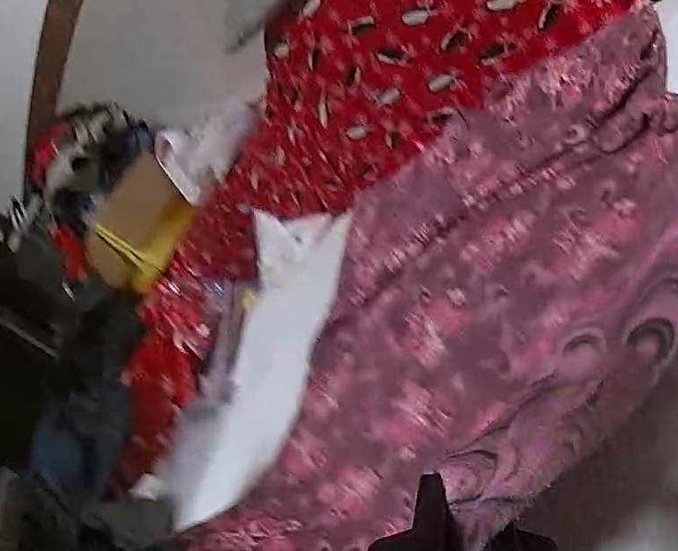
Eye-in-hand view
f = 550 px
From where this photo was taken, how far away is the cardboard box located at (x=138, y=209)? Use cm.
125.3 cm

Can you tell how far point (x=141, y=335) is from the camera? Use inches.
48.3 in

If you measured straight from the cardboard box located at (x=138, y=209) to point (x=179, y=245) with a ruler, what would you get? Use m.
0.137 m

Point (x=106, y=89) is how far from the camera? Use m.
1.269 m

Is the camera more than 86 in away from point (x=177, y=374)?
no

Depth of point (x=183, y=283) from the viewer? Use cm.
127.1 cm

